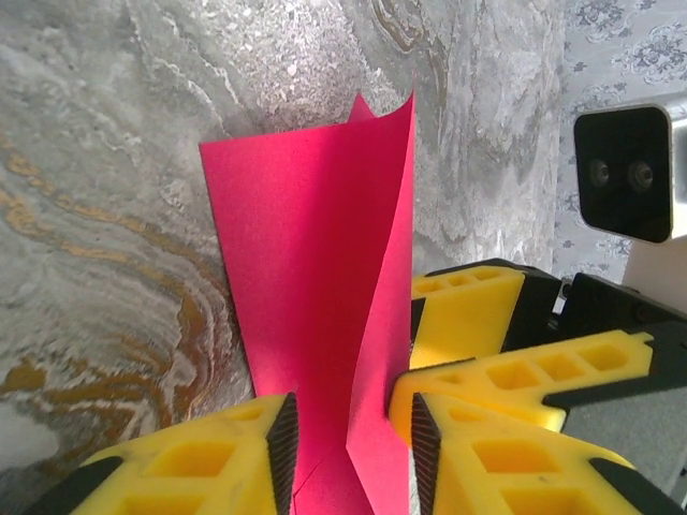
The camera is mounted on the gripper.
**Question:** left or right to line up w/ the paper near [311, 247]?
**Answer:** left

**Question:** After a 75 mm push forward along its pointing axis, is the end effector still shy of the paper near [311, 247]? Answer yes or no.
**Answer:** no

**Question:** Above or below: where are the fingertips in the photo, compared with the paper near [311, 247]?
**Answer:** below

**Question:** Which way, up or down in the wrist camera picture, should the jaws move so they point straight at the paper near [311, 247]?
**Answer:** up

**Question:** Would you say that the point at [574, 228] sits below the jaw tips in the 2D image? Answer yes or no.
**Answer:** no

